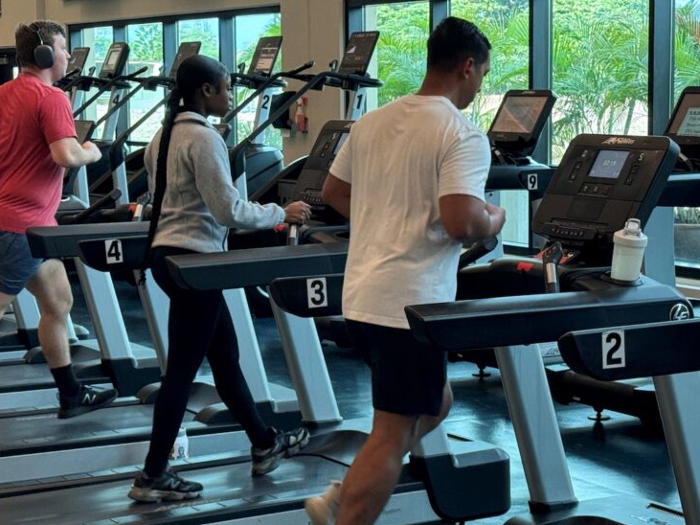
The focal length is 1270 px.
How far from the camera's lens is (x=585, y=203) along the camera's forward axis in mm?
3370

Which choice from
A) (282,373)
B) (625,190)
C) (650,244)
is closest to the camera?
(625,190)

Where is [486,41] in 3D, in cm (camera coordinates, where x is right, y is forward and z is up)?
(30, 284, 49)

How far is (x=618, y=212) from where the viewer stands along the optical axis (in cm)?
326

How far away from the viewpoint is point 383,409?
9.19 feet

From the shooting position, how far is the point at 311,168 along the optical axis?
4.62m

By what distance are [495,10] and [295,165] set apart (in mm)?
3506

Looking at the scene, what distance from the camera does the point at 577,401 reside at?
5.11 meters

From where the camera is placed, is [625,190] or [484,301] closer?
[484,301]

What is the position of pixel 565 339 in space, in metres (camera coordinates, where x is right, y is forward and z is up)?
(0.41, 2.42, -0.15)

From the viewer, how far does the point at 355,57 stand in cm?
539

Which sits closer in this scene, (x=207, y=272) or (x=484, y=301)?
(x=484, y=301)

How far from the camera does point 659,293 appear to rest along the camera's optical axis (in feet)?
9.89

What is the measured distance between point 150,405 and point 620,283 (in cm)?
236

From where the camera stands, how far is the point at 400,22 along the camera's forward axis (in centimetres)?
938

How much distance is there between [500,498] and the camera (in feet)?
12.0

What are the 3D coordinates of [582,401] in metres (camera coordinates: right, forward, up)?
(0.92, 5.07, -0.55)

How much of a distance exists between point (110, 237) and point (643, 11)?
459 cm

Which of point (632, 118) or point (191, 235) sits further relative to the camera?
point (632, 118)

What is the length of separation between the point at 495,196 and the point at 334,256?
6.17 feet

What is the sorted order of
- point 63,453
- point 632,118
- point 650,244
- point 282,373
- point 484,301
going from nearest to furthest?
point 484,301 → point 63,453 → point 650,244 → point 282,373 → point 632,118

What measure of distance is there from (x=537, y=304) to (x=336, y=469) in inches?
47.3

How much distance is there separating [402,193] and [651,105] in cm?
520
